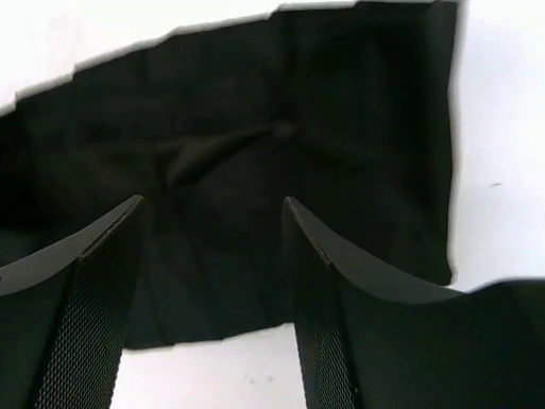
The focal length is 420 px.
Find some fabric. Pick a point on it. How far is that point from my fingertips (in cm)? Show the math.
Where the fingertips would meet: pixel (212, 206), depth ≈ 14.9 cm
Fabric: pixel (312, 105), depth ≈ 28.2 cm
Forward = object depth - fingertip depth = 28.2 - 14.9 = 13.3 cm
Right of the fingertips ≈ 6.3 cm
Down from the fingertips ≈ -5.4 cm
Straight-line distance = √(forward² + right² + down²) = √(13.3² + 6.3² + (-5.4)²) = 15.7 cm
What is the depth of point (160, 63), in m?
0.310
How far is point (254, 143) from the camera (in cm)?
28.0
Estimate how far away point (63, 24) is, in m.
0.330
